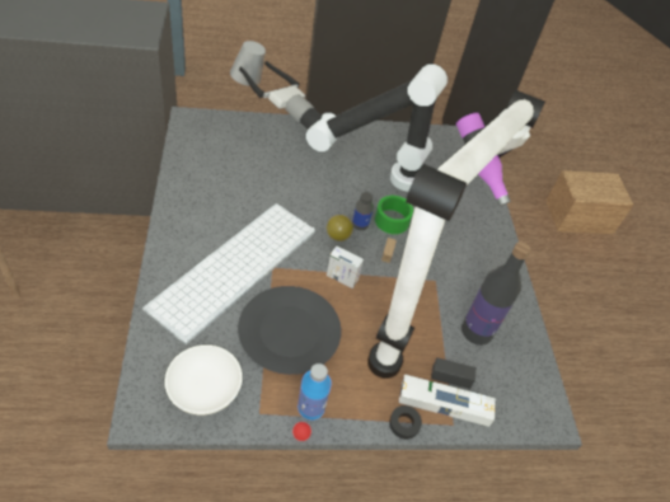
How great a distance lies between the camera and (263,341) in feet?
4.44

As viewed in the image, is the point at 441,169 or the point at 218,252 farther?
the point at 218,252

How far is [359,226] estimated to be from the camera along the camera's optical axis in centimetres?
158.7

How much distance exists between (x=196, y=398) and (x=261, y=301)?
0.26m

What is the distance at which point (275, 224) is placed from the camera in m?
1.55

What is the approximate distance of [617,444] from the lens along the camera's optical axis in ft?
7.41

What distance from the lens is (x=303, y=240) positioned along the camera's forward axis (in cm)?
153.6

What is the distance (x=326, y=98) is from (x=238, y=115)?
0.88 metres

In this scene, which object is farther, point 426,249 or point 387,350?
point 387,350

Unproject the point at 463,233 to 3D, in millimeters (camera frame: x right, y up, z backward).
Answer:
(335, 46, -1636)

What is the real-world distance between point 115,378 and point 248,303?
1.02m

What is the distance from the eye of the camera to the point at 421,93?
147.8 centimetres

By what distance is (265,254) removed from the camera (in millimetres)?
1488

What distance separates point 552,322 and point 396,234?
1.25m

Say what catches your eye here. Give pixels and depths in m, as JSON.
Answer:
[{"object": "cup", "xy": [249, 62], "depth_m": 1.692}, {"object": "keyboard", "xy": [228, 273], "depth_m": 1.439}, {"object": "box", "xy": [448, 400], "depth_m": 1.286}, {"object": "bottle", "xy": [314, 393], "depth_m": 1.178}]

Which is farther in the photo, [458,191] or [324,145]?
[324,145]

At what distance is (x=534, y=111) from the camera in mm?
1189

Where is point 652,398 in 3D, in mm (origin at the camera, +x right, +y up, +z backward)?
(1206, -559, -2396)
